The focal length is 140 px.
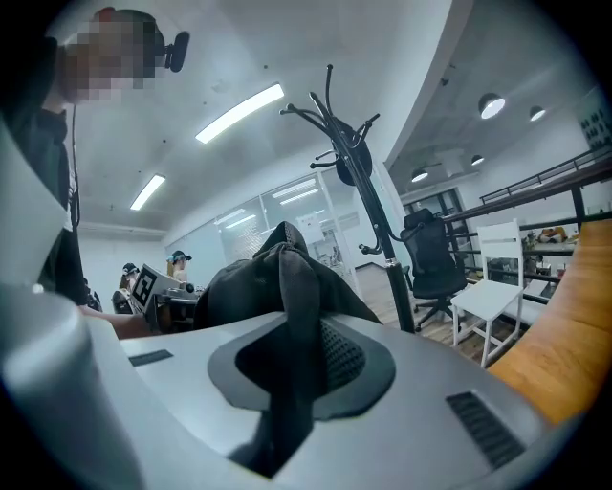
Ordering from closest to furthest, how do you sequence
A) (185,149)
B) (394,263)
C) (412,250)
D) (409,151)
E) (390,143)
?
(394,263), (412,250), (390,143), (185,149), (409,151)

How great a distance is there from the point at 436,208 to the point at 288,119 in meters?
5.407

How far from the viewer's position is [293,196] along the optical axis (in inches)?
93.47

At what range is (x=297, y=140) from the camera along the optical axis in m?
2.285

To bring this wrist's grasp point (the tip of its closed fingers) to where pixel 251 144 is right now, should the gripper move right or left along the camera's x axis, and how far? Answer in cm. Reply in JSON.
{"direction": "left", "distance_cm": 98.6}

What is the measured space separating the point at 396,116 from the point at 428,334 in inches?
94.47

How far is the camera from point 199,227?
2.700 metres

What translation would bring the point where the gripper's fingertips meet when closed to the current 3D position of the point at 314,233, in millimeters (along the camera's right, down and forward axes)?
(109, -142, 2100)

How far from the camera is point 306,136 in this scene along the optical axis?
2.230m

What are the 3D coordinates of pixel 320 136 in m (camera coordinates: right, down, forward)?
(0.238, -1.845, 2.250)

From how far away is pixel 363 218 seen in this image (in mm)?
3152

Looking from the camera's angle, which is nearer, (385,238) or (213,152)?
(385,238)

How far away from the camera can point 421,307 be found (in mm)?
1404

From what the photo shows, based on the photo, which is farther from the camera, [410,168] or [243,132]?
[410,168]

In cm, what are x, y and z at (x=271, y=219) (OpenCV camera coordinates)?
(-62.4, -34.6, 241.9)

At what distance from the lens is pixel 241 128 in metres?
1.880

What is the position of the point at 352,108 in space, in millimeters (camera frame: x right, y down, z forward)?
(717, -2097, 1778)

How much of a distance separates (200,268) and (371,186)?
3.403 meters

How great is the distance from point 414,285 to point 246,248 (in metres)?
2.534

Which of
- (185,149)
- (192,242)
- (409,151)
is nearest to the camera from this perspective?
(185,149)

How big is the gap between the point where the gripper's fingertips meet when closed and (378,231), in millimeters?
372

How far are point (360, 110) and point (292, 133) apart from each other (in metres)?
1.222

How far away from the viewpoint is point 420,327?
106.8cm

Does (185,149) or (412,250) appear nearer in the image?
(412,250)

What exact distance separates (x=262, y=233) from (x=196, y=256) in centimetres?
171.2

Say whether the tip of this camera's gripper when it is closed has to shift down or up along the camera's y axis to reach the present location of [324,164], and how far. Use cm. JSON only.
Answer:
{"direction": "up", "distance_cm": 31.1}

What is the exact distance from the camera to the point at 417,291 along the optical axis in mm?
1099
